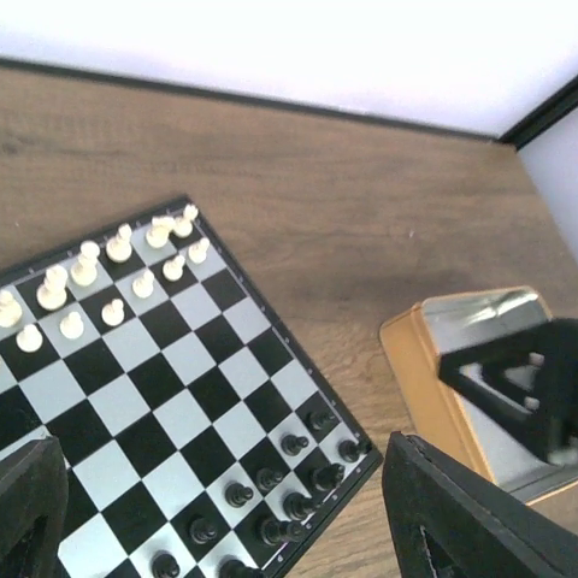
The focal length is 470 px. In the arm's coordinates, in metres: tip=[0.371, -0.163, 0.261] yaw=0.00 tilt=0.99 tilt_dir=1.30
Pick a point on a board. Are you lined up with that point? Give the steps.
Board: pixel (167, 406)
Spot straight below the gripper: (80, 523)
Error right in the picture ≈ 0.051 m
Error up in the picture ≈ 0.077 m
Picture right, in the arm's axes = (cos(yaw), sin(yaw)) = (cos(0.00), sin(0.00)) = (1.000, 0.000)
Picture up, in the arm's axes = (-sin(yaw), cos(yaw)) = (0.000, 1.000)
Move = error right · picture right + error up · picture up = 0.051 · (1.000, 0.000) + 0.077 · (0.000, 1.000) = (0.051, 0.077) m
Target = tip + move = (0.371, -0.163) + (0.051, 0.077) = (0.422, -0.086) m
Distance to move = √(0.051² + 0.077²) = 0.092 m
Lined up (within 0.02 m)? 0.092 ≥ 0.02, so no
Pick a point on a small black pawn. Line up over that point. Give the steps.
Small black pawn: pixel (292, 444)
Spot straight below the gripper: (80, 523)
Error right in the picture ≈ 0.146 m
Error up in the picture ≈ 0.055 m
Picture right, in the arm's axes = (cos(yaw), sin(yaw)) = (cos(0.00), sin(0.00)) = (1.000, 0.000)
Picture up, in the arm's axes = (-sin(yaw), cos(yaw)) = (0.000, 1.000)
Move = error right · picture right + error up · picture up = 0.146 · (1.000, 0.000) + 0.055 · (0.000, 1.000) = (0.146, 0.055) m
Target = tip + move = (0.371, -0.163) + (0.146, 0.055) = (0.517, -0.108) m
Distance to move = √(0.146² + 0.055²) = 0.156 m
Lined up already (within 0.02 m)? 0.156 ≥ 0.02, so no
